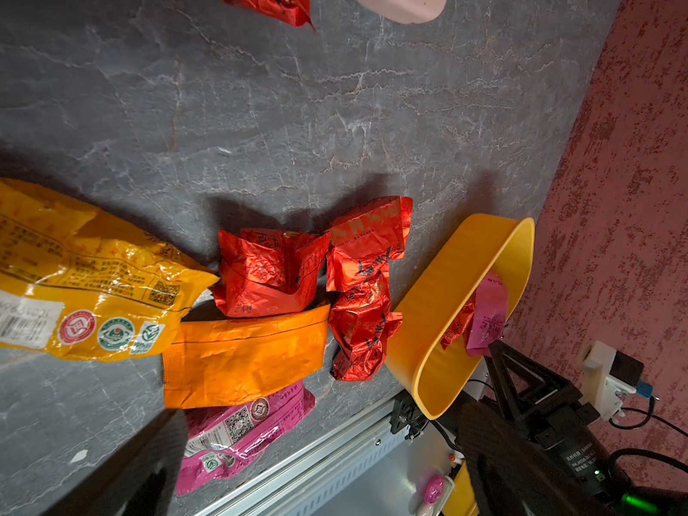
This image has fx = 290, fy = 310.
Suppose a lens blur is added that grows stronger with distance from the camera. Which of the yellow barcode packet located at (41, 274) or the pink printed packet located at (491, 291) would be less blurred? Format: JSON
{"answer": "the yellow barcode packet"}
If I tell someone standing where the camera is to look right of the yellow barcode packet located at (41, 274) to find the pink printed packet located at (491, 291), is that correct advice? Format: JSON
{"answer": "yes"}
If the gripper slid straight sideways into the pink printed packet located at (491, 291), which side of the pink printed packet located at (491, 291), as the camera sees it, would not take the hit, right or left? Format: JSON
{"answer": "right"}
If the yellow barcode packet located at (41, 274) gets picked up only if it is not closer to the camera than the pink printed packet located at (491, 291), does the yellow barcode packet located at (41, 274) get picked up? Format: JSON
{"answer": "no"}
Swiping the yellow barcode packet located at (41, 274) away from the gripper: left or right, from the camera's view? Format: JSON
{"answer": "left"}
